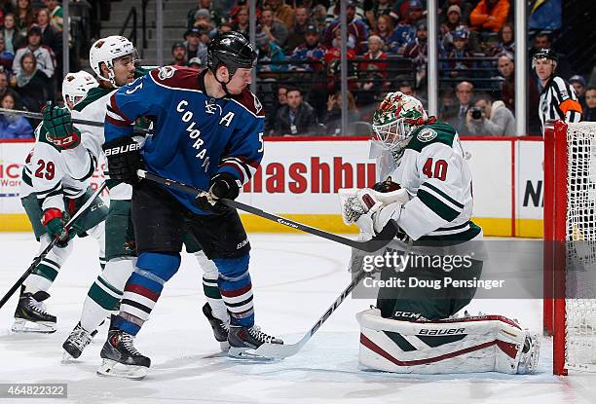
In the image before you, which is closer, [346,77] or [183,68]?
[183,68]

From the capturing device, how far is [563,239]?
7.23 m

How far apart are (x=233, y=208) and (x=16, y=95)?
10570 mm

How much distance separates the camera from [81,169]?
28.4 ft

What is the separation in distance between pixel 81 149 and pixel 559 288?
219 cm

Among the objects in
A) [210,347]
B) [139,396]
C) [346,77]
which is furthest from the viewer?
[346,77]

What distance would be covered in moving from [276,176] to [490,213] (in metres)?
1.70

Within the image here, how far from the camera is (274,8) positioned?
58.2ft

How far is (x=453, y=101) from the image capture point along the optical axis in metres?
16.7

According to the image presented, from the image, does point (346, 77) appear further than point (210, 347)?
Yes

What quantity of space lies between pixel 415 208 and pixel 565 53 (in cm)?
926

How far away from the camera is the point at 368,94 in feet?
55.7

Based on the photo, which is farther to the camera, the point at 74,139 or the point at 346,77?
the point at 346,77

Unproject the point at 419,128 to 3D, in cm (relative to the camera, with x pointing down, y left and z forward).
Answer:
(-24, -40, 735)

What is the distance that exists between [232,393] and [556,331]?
1.12 m

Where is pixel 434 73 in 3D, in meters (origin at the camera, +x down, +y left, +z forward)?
(-0.97, -1.03, 16.75)

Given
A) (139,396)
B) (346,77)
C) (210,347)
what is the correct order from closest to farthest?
(139,396)
(210,347)
(346,77)

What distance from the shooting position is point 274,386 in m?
6.91

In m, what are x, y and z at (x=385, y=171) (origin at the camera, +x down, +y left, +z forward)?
(-0.11, -0.31, 7.80)

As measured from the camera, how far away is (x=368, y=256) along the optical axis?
7.61 metres

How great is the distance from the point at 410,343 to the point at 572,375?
53 cm

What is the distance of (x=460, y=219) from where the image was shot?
24.1 ft

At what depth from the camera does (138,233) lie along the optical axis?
23.9 feet
